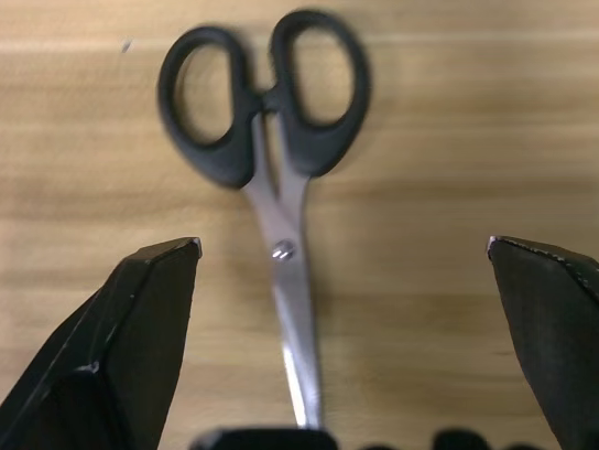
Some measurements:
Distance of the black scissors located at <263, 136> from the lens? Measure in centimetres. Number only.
13.4
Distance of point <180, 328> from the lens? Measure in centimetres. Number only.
9.0
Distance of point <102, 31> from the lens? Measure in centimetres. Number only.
14.5
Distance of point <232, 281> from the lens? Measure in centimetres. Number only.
13.0
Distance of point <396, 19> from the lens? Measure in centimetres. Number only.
13.5
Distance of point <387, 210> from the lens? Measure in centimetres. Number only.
13.0
